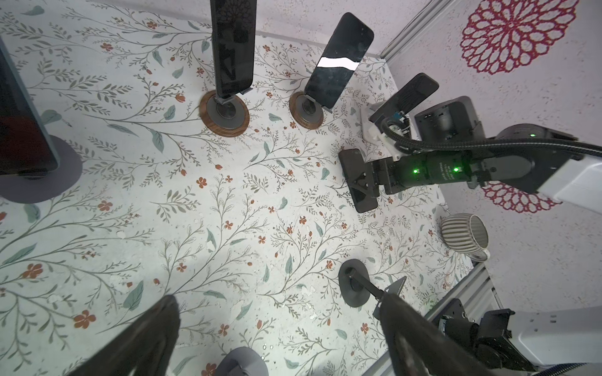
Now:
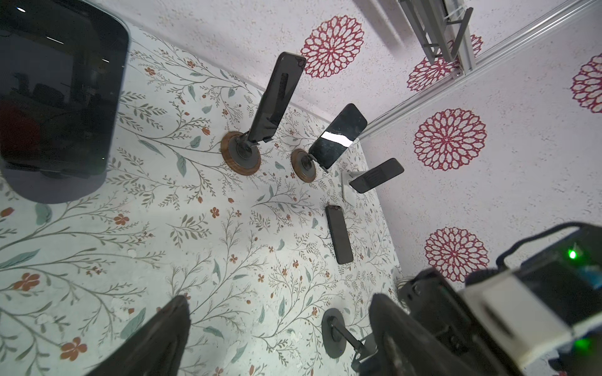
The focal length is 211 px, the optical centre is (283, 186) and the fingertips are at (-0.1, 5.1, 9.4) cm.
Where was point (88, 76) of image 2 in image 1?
out of view
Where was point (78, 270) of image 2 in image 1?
[74, 256]
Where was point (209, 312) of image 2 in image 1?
[208, 278]
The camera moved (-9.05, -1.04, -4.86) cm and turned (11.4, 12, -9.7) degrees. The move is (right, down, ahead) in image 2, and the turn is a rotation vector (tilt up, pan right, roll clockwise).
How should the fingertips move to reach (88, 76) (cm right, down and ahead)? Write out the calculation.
In image 1: out of view, so can't triangulate
Estimated depth ≈ 17.3 cm
Right of the camera ≈ -16.0 cm
Down from the camera ≈ -8.5 cm
From the fingertips = (right, down, depth) - fingertips = (-16.0, -8.5, 17.3) - (-0.1, 5.1, 9.4) = (-15.9, -13.6, 7.9) cm
Between the fingers? no
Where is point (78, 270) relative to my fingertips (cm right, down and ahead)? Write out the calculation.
In image 1: (74, 256)
Lens distortion: small
Without the rotation = (74, 256) rotated by (-11.4, -12, 9.7) degrees = (-86, 280)
Shift in x = -86 - 78 = -164 px
Pixels from centre = -86 - 283 = -369 px
Depth = (focal length × move right - pixels from centre × move ahead) / shift = (211 × (-9.05) - (-369) × (-4.86)) / (-164) = (-1909.55 - 1793.34) / (-164) = -3702.89 / (-164) = 22.6 cm
Right of the camera ≈ -22.0 cm
Down from the camera ≈ 8.6 cm
From the fingertips = (right, down, depth) - fingertips = (-22.0, 8.6, 22.6) - (-0.1, 5.1, 9.4) = (-21.9, 3.5, 13.2) cm
Between the fingers? no
